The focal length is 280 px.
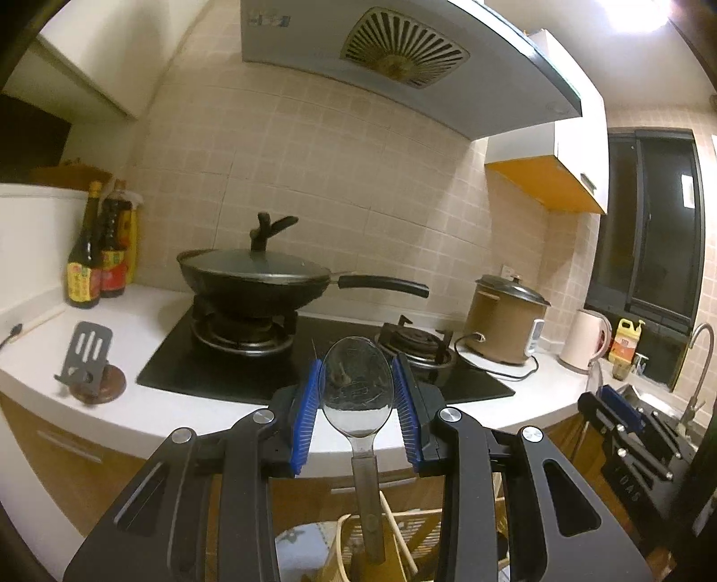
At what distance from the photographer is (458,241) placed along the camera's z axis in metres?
0.978

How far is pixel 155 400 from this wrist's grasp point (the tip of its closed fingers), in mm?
303

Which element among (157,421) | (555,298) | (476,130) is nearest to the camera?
(157,421)

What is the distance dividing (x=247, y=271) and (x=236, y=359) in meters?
0.153

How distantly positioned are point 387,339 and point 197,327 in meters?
0.430

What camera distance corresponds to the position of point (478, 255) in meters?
1.028

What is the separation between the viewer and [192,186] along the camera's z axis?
0.643m

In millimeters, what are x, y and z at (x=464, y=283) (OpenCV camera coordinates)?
(424, -53, 1037)

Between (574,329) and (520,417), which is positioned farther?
(574,329)

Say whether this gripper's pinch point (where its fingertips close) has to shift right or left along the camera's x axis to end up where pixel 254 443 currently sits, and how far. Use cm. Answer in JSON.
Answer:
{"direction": "left", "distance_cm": 2.8}

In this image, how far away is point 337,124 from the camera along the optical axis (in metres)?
0.733

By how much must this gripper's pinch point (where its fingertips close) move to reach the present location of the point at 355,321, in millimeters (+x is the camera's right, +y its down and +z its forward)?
(-7, 39, 698)

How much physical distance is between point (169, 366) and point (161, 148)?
2.177 ft

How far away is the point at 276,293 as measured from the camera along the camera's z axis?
1.414 ft

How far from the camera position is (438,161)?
34.35 inches

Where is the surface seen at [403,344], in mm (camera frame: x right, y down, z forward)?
(111, 115, 651)

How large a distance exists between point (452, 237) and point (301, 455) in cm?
100.3

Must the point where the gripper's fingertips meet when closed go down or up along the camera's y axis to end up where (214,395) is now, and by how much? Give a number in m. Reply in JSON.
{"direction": "down", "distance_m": 0.098}

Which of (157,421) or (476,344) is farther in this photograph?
(476,344)

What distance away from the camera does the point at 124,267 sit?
1.696ft

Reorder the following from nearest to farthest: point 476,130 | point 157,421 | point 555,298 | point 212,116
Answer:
point 157,421, point 212,116, point 476,130, point 555,298

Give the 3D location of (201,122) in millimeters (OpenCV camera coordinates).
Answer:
(-460, -514, 595)

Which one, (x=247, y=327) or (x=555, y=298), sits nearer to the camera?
(x=247, y=327)

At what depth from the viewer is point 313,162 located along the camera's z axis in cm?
74.5

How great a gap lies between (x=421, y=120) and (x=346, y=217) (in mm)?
462

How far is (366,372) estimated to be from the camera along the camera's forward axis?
120 millimetres

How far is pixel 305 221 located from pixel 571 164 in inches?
36.76
